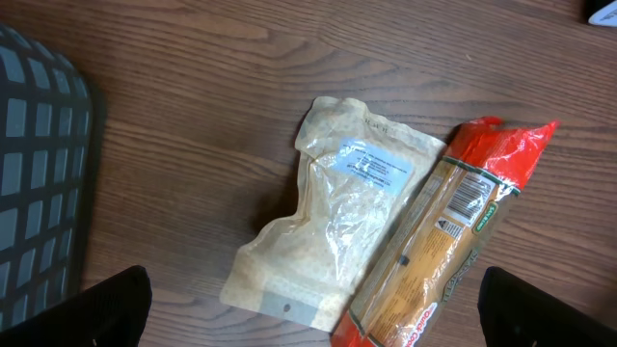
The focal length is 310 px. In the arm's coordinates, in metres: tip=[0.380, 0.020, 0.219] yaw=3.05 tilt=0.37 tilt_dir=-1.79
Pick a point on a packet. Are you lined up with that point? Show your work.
Packet: at (367, 157)
Spot straight below the gripper: (298, 191)
Gap right in the image ~ 0.062 m
Gap up in the image ~ 0.032 m
Image right, in the arm's axes = (cos(yaw), sin(yaw)) = (cos(3.05), sin(3.05)) = (-0.996, 0.091)
Image up, in the arm's axes = (-sin(yaw), cos(yaw)) = (-0.091, -0.996)
Move = gap right * image right + gap up * image up = 0.062 * (-0.996, 0.091) + 0.032 * (-0.091, -0.996) = (-0.065, -0.026) m
Target = tip + move = (0.380, 0.020) + (-0.065, -0.026) = (0.315, -0.006) m
Distance to move = sqrt((-0.065)**2 + (-0.026)**2) = 0.070 m
Lined up (within 0.02 m)? 0.070 >= 0.02, so no
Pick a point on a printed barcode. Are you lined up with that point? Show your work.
Printed barcode: at (468, 201)
Spot straight below the gripper: (298, 191)
Gap right in the image ~ 0.147 m
Gap up in the image ~ -0.005 m
Image right, in the arm's axes = (cos(yaw), sin(yaw)) = (cos(3.05), sin(3.05)) = (-0.996, 0.091)
Image up, in the arm's axes = (-sin(yaw), cos(yaw)) = (-0.091, -0.996)
Move = gap right * image right + gap up * image up = 0.147 * (-0.996, 0.091) + (-0.005) * (-0.091, -0.996) = (-0.146, 0.018) m
Target = tip + move = (0.380, 0.020) + (-0.146, 0.018) = (0.234, 0.038) m
Distance to move = sqrt((-0.146)**2 + 0.018**2) = 0.147 m
Lined up (within 0.02 m)? 0.147 >= 0.02, so no
